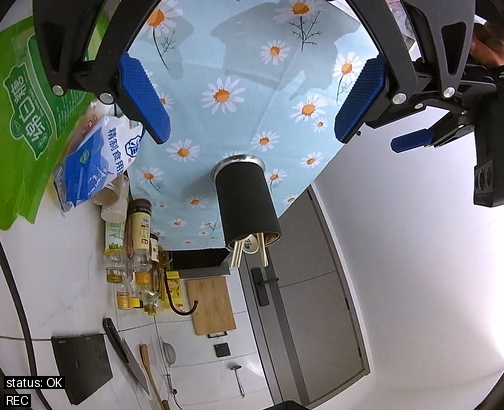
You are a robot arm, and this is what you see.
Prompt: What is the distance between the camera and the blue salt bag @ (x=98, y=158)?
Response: ~21.1 cm

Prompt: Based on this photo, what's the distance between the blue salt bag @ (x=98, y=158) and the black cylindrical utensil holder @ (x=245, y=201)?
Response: ~25.3 cm

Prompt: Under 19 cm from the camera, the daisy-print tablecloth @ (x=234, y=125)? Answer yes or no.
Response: no

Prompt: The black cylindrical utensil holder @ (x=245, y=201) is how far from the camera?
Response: ~36.2 cm

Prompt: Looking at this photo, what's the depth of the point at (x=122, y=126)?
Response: ~23.5 cm

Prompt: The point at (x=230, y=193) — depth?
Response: ~37.6 cm

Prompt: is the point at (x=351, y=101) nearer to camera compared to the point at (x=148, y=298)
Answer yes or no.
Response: yes

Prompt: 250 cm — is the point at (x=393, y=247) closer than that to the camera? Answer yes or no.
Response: yes

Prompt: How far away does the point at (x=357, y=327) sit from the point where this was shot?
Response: ~136.7 cm

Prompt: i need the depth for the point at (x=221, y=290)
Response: ~122.4 cm

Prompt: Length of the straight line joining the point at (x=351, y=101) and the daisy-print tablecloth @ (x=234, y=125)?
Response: ~27.0 cm

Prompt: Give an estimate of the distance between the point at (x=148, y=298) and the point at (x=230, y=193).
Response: ~45.7 cm

